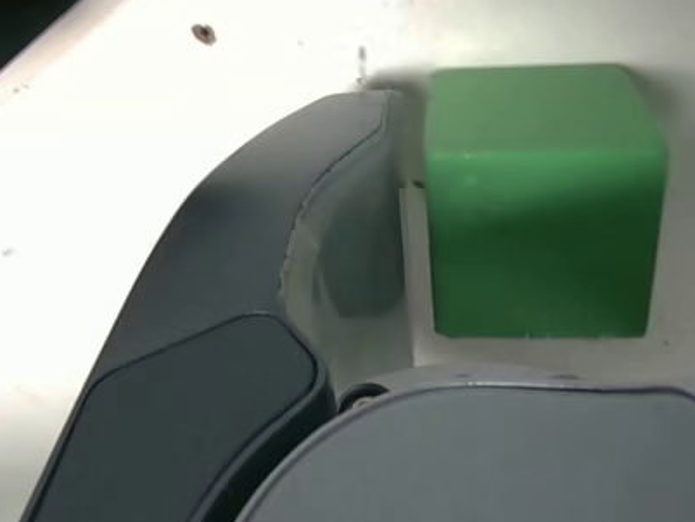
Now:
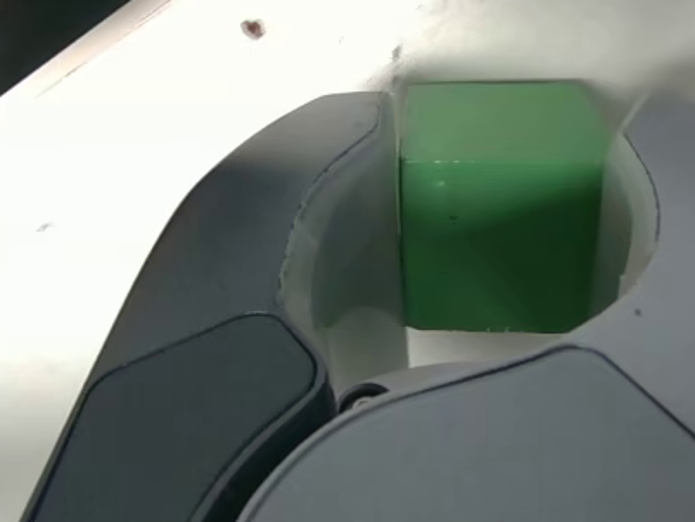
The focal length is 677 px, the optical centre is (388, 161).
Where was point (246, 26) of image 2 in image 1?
[198, 31]
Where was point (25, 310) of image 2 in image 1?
out of view
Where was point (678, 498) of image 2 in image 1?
out of view
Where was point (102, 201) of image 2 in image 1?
[64, 224]
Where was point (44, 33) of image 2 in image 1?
out of view
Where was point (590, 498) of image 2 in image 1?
out of view
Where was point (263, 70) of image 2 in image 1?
[219, 77]
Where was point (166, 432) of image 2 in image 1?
on the gripper
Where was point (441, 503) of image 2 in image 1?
out of view
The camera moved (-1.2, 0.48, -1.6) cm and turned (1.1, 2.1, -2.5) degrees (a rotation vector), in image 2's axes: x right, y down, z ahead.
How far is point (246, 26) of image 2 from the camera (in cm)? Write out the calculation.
Same point in image 1: (198, 31)
Lens distortion: small
Without the rotation = (198, 31) rotated by (-1.1, -2.1, 2.5) degrees = (177, 34)
Shift in x = 177 − 246 = -69 px
Pixels from centre = 177 − 388 = -211 px
Depth = (focal length × move right − pixels from centre × move ahead) ÷ shift = (677 × (-1.2) − (-211) × (-1.6)) ÷ (-69) = (-812.4 − 337.6) ÷ (-69) = -1150 ÷ (-69) = 16.7 cm
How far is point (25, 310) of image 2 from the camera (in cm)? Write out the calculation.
Same point in image 1: out of view, so can't triangulate
Depth by eye ≈ 20.7 cm
